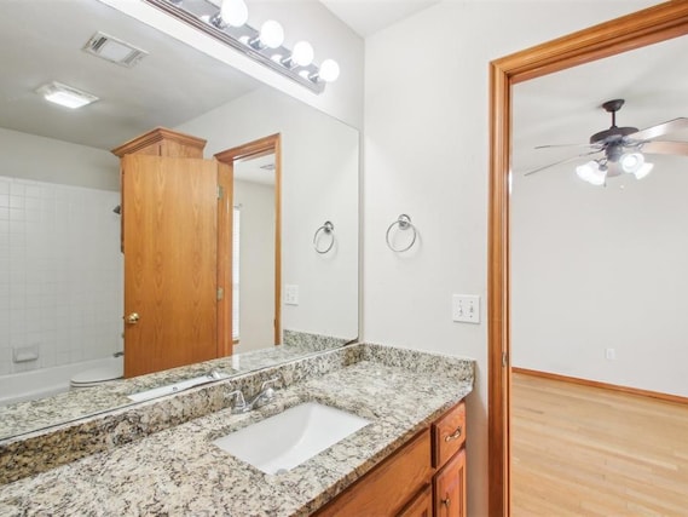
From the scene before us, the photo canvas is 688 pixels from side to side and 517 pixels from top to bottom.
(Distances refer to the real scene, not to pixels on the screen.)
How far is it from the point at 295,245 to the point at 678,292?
12.8 ft

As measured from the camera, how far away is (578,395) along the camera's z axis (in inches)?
141

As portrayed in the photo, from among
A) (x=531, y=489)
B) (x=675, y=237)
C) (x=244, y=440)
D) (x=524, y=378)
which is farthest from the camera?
(x=524, y=378)

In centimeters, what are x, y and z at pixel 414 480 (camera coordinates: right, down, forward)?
(22, 68, 110)

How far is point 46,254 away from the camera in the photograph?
864 mm

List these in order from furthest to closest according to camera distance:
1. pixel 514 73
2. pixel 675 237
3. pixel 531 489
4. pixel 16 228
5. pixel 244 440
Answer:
pixel 675 237 > pixel 531 489 > pixel 514 73 > pixel 244 440 > pixel 16 228

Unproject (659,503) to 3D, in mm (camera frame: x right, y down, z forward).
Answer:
(1731, 1339, 1947)

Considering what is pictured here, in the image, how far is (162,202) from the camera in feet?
3.64

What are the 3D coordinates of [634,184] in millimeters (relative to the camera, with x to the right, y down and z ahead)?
(2956, -751, 3619)

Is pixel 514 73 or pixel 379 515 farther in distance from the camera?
pixel 514 73

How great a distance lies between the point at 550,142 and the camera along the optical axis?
133 inches

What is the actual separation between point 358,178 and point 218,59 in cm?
83

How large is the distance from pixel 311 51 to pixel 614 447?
3.18 m

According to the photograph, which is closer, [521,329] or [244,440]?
[244,440]

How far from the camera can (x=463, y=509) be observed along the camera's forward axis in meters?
1.38

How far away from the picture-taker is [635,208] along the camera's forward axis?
3621mm

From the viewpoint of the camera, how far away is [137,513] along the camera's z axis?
0.68 meters

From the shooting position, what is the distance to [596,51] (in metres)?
1.27

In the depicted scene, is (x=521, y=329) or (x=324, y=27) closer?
(x=324, y=27)

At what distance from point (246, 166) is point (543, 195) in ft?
13.0

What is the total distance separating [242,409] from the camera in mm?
1166

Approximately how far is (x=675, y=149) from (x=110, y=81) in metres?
3.26

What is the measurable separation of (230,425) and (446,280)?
1.00 meters
